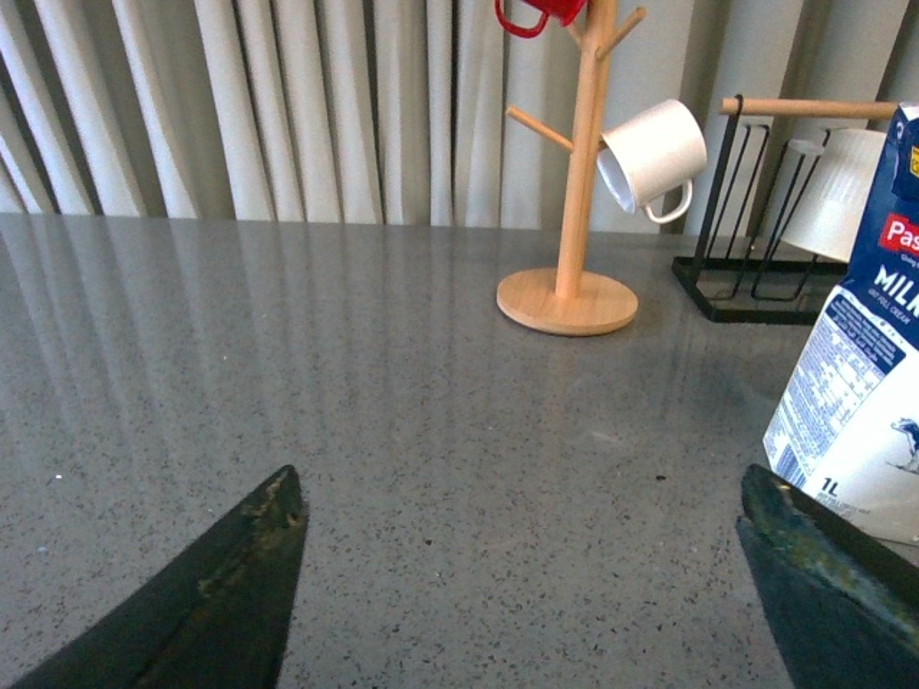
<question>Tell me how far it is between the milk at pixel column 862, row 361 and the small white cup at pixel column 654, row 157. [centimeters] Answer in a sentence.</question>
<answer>Measured point to point, the milk at pixel column 862, row 361 and the small white cup at pixel column 654, row 157 are 23.6 cm apart.</answer>
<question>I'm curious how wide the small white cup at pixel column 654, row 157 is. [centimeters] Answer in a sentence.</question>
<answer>The small white cup at pixel column 654, row 157 is approximately 8.4 cm in width.</answer>
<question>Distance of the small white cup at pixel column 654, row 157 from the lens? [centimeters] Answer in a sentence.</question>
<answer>The distance between the lens and the small white cup at pixel column 654, row 157 is 44.1 cm.</answer>
